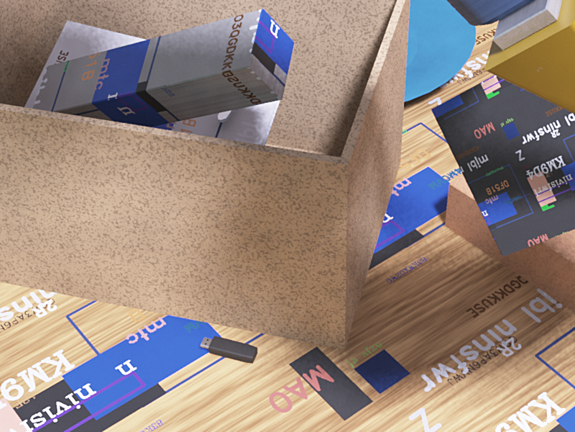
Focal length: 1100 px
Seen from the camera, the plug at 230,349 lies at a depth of 75.7 cm.
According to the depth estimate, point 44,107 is 75.2 cm from the camera.
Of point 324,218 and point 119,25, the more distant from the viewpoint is point 119,25.
